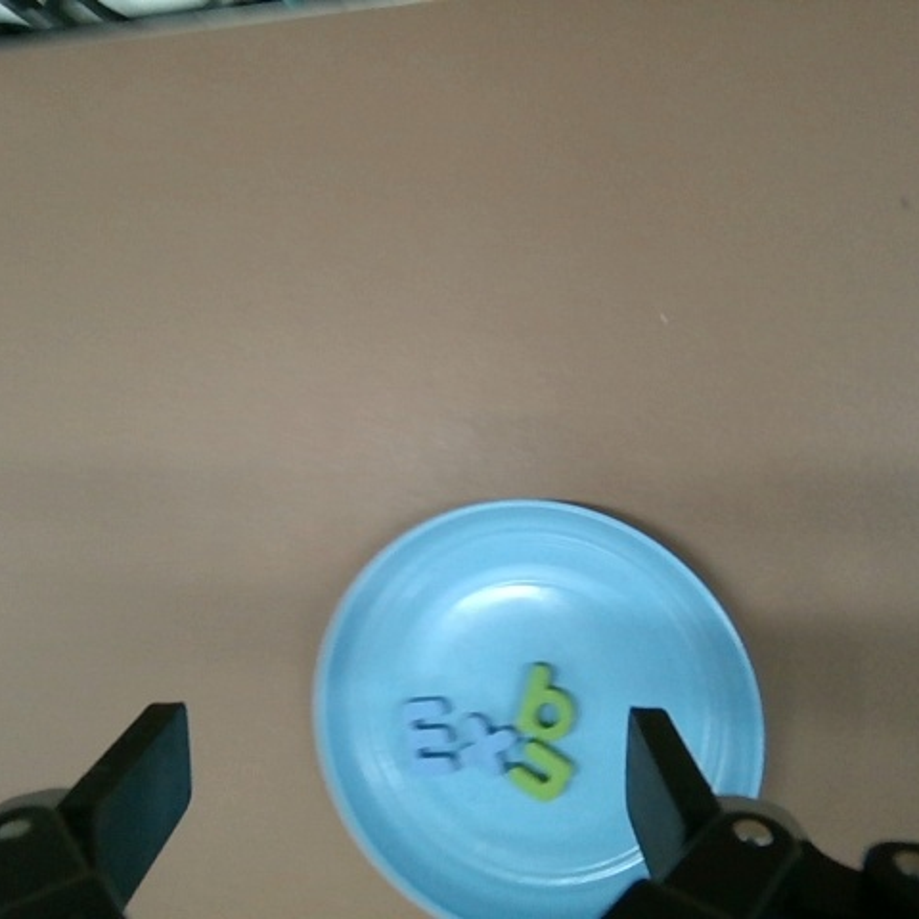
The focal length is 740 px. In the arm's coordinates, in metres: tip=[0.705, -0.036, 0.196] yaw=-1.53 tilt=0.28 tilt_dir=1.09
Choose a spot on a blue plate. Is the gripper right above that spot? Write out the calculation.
Blue plate: at (493, 650)
Where the gripper would land: (532, 620)
Gap right in the picture ≈ -0.020 m
Gap up in the picture ≈ -0.015 m
Picture right, in the arm's axes = (cos(yaw), sin(yaw)) = (cos(-1.53), sin(-1.53)) = (0.041, -0.999)
Picture up, in the arm's axes = (-sin(yaw), cos(yaw)) = (0.999, 0.041)
Move = gap right · picture right + gap up · picture up = -0.020 · (0.041, -0.999) + (-0.015) · (0.999, 0.041) = (-0.016, 0.019) m
Target = tip + move = (0.705, -0.036) + (-0.016, 0.019) = (0.689, -0.017) m
Distance to move = √((-0.016)² + 0.019²) = 0.025 m
Lined up (within 0.02 m)? 0.025 ≥ 0.02, so no
